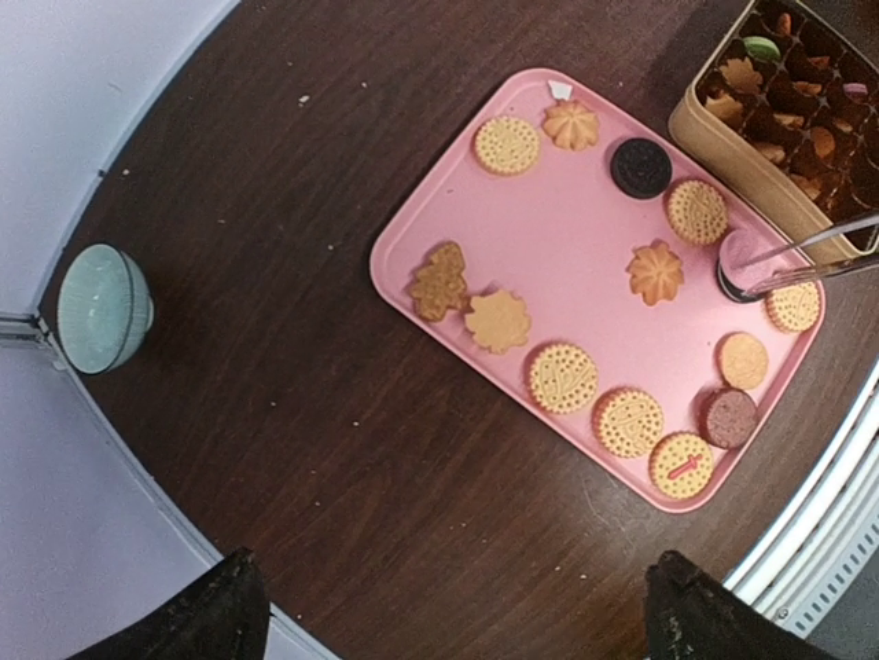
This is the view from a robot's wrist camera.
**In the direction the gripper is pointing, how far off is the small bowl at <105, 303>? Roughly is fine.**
Approximately 258 mm

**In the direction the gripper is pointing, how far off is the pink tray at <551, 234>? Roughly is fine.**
Approximately 259 mm

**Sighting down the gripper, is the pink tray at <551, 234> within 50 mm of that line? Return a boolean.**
False

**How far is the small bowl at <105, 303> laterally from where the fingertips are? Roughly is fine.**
319 mm left

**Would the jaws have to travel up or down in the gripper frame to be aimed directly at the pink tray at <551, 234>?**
Up

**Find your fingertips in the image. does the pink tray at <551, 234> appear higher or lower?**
Higher

